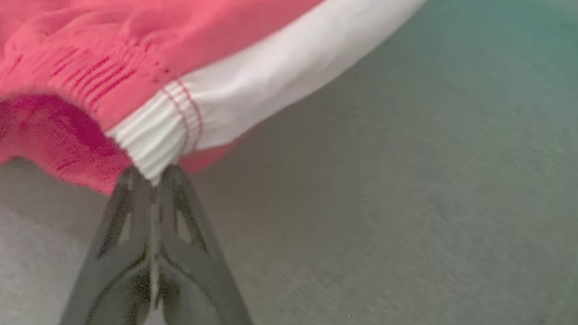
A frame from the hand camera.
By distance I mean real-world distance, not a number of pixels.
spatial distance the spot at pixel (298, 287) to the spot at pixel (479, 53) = 0.183 meters.
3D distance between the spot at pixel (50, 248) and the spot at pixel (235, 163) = 0.085 meters.
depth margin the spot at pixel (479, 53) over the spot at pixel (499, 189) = 0.055 meters.
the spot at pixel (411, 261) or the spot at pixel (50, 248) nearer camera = The spot at pixel (50, 248).
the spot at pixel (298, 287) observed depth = 0.191 meters.
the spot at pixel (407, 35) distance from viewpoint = 0.299 meters.
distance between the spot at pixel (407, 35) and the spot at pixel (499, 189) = 0.101 meters.
